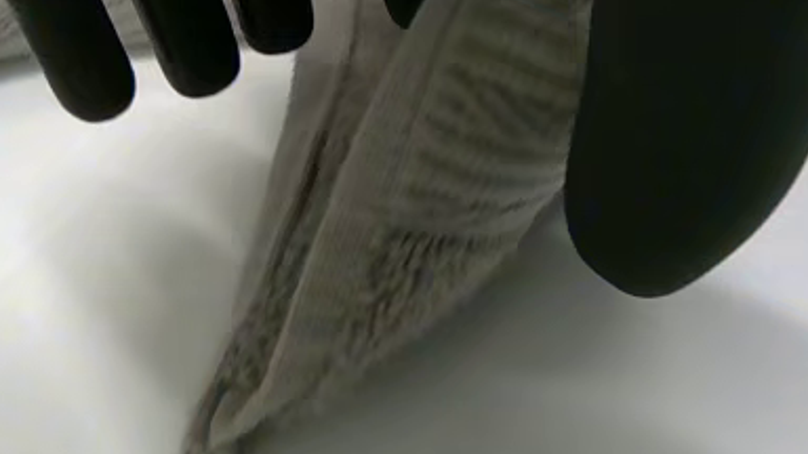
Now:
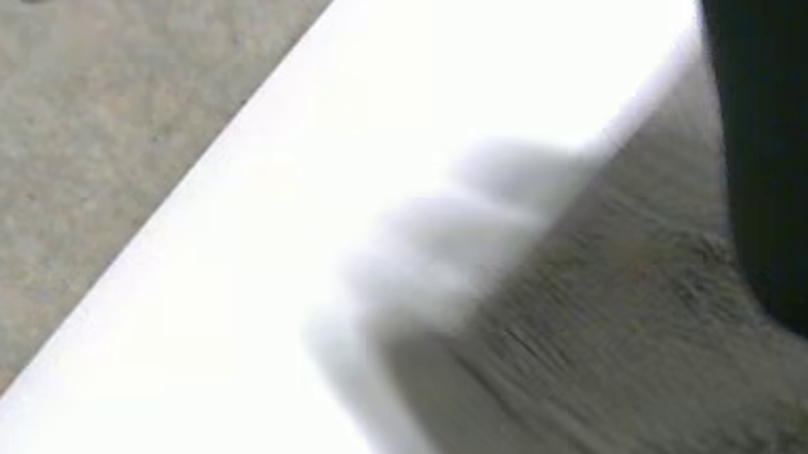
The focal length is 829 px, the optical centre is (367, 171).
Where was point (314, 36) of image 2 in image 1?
out of view
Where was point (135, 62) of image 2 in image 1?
out of view
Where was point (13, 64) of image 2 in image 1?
out of view
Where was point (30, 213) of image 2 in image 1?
out of view
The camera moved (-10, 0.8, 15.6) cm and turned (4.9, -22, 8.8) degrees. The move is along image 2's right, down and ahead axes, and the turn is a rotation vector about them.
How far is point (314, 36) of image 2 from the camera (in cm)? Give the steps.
Match in image 1: out of view, so can't triangulate
Depth ≈ 54.4 cm
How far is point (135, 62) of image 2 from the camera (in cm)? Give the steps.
Match in image 1: out of view, so can't triangulate
Depth ≈ 53.5 cm
